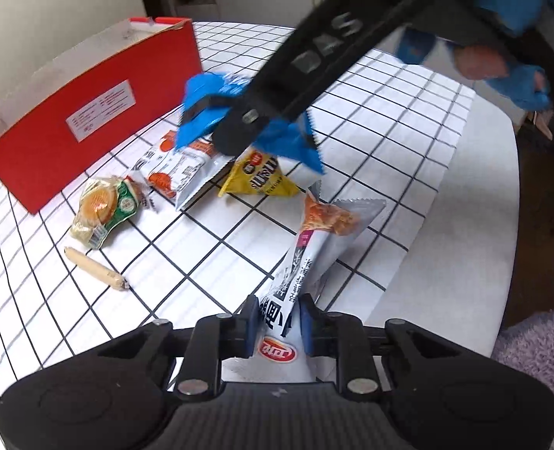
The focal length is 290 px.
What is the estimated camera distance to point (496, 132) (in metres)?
0.286

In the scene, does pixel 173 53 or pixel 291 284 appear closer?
pixel 291 284

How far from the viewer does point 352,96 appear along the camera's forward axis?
325mm

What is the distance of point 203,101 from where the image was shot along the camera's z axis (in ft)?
0.465

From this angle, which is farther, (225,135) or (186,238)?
(186,238)

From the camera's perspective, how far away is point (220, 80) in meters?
0.151

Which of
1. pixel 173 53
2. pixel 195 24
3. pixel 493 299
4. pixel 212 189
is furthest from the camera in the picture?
pixel 195 24

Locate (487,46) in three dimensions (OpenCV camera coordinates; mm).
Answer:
(82, -71, 74)

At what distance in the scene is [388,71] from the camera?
1.203 feet

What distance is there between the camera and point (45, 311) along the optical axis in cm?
18.8

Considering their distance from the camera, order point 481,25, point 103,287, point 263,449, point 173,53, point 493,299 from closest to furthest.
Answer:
point 263,449
point 481,25
point 493,299
point 103,287
point 173,53

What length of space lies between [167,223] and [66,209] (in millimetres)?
138

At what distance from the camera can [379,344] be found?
0.086 meters

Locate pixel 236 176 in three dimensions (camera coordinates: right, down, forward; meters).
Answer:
(-0.032, -0.038, 0.220)

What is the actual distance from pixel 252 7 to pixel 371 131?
2.393 m

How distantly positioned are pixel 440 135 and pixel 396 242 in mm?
163

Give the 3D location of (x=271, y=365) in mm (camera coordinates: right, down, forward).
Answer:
(-2, 66, 126)

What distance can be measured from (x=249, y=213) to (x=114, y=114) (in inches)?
8.00

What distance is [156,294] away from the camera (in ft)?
0.644

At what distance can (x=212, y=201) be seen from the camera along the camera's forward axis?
24.1 cm

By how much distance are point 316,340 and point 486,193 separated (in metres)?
0.249

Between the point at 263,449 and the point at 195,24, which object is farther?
the point at 195,24

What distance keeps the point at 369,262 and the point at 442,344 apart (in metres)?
0.130
